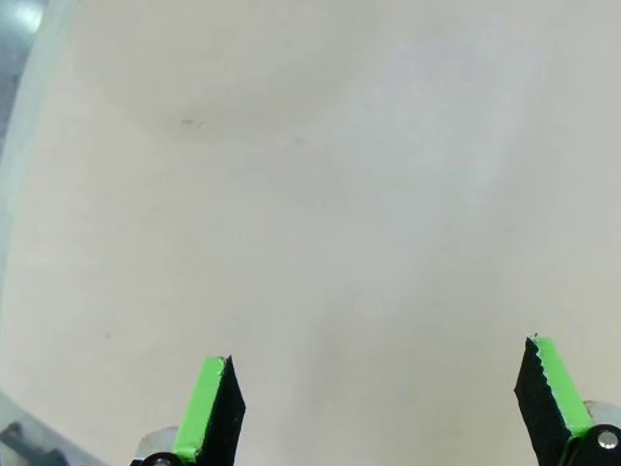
Q1. How distant is pixel (311, 112) from pixel (333, 446), in mm?
A1. 251 mm

Q2. Estimate depth: pixel (311, 112). Answer in mm.
A2. 348 mm

Q3. Say the depth of pixel (7, 412). Answer in mm.
A3. 1632 mm

